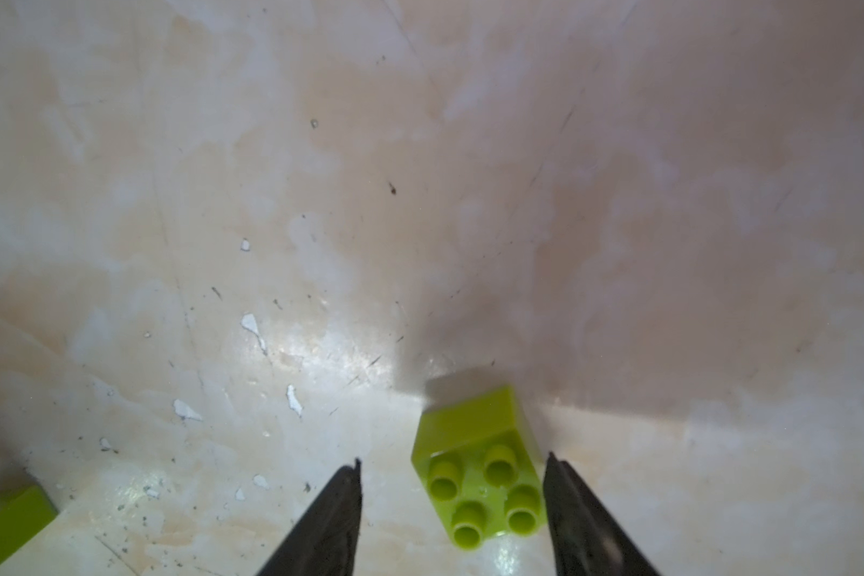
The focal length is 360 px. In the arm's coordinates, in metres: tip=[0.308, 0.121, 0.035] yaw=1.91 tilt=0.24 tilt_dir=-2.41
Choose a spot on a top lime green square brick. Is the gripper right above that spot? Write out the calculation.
Top lime green square brick: pixel (473, 452)
Where the gripper would land: (455, 482)
Offset right in the picture: about 0.005 m
Offset up in the picture: about 0.007 m
Picture right, in the arm's axes = (cos(yaw), sin(yaw)) = (cos(1.91), sin(1.91)) = (-0.333, 0.943)
Picture up, in the arm's axes = (-sin(yaw), cos(yaw)) = (-0.943, -0.333)
Move = offset right * picture right + offset up * picture up = 0.005 * (-0.333, 0.943) + 0.007 * (-0.943, -0.333) = (-0.008, 0.002) m
Goal = tip + move = (0.308, 0.121) + (-0.008, 0.002) = (0.300, 0.123) m
Length of the move = sqrt((-0.008)^2 + 0.002^2) = 0.008 m
Lined up (within 0.02 m)? 0.008 < 0.02, so yes
